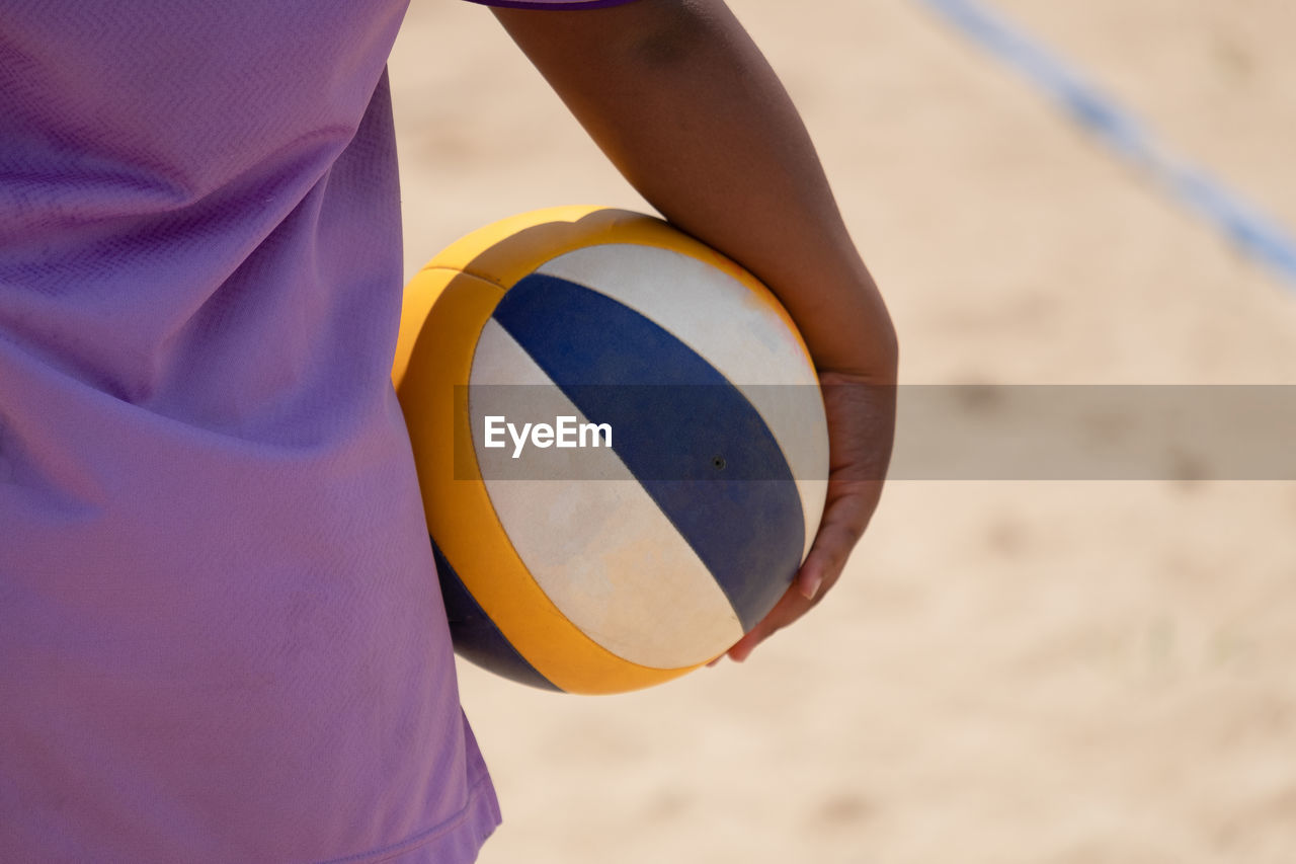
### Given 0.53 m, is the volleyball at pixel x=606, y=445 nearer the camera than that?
no

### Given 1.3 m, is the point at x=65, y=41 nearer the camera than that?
yes

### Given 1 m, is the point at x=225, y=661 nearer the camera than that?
yes

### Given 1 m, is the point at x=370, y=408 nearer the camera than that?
yes

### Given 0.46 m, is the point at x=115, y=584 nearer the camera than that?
no

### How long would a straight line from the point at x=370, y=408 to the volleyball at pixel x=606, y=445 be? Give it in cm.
15.2 cm

